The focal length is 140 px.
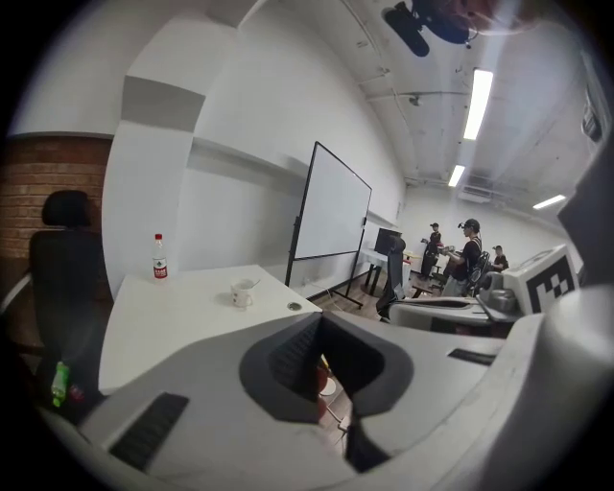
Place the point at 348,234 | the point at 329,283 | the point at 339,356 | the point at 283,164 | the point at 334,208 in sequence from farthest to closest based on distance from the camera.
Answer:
the point at 329,283
the point at 348,234
the point at 334,208
the point at 283,164
the point at 339,356

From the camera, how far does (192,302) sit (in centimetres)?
50.4

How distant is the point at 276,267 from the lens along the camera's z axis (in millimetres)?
1343

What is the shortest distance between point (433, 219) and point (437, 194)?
2.979ft

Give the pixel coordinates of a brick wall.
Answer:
(43, 182)

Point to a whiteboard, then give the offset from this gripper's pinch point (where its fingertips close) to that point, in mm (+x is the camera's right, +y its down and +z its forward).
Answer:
(330, 207), offset (151, -363, 1183)

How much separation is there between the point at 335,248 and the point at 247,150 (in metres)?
1.180

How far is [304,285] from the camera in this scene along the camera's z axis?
1.661 metres

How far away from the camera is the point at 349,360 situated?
0.231 feet

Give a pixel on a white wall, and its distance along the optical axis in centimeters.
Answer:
[240,144], 78.7 centimeters

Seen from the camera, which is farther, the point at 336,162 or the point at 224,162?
the point at 336,162

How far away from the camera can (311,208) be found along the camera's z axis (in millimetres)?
1115

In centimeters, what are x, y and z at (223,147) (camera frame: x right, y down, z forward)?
(-56.7, -59.6, 73.0)

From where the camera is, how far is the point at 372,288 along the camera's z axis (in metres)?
2.543

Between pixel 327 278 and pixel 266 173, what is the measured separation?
1526mm

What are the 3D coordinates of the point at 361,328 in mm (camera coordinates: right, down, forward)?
(29, 53, 77)

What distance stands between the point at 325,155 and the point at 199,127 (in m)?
0.936

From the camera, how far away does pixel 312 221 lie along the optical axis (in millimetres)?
1148

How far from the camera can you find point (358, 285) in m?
2.711

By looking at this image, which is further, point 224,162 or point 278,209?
point 278,209
